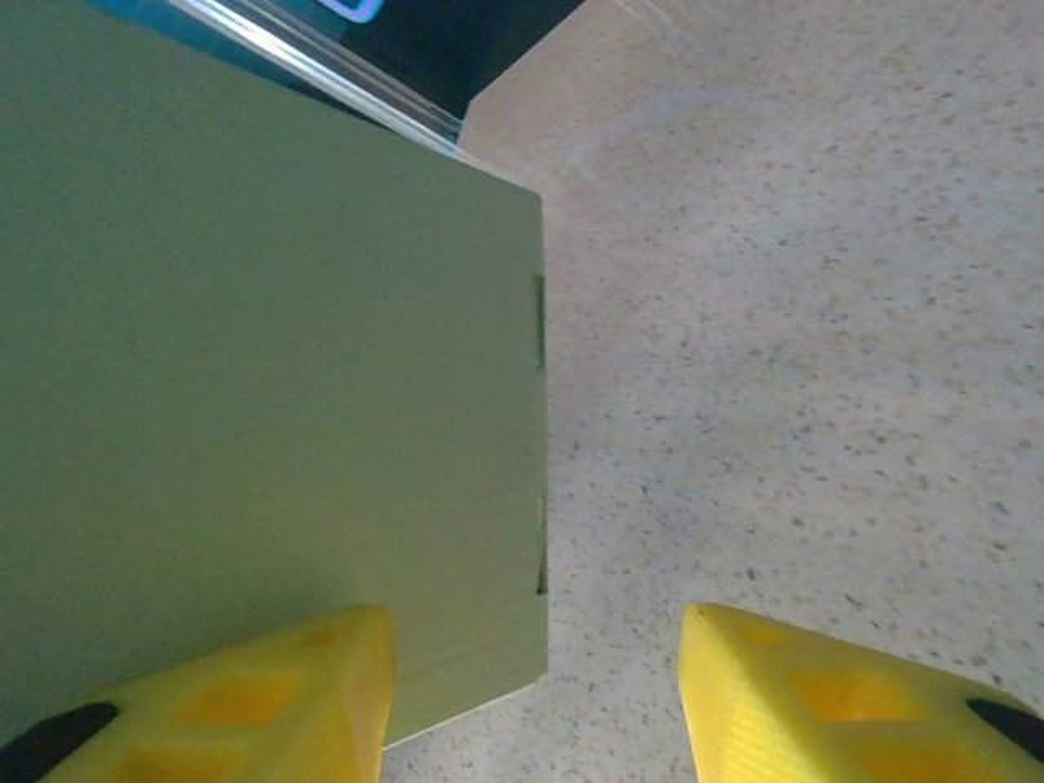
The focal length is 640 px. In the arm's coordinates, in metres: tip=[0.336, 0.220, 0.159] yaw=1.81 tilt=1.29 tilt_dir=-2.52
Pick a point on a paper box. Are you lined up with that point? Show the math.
Paper box: at (263, 358)
Where the gripper would land if lowered vertically: (992, 732)
Gap right in the image ≈ 0.000 m
Gap up in the image ≈ 0.030 m
Image right, in the arm's axes = (cos(yaw), sin(yaw)) = (cos(1.81), sin(1.81)) = (-0.237, 0.972)
Image up, in the arm's axes = (-sin(yaw), cos(yaw)) = (-0.972, -0.237)
Move = gap right · image right + gap up · image up = 0.000 · (-0.237, 0.972) + 0.030 · (-0.972, -0.237) = (-0.029, -0.007) m
New position = tip + move = (0.336, 0.220) + (-0.029, -0.007) = (0.307, 0.213) m
Length of the move = √((-0.029)² + (-0.007)²) = 0.030 m
Lined up (within 0.02 m)? 0.030 ≥ 0.02, so no
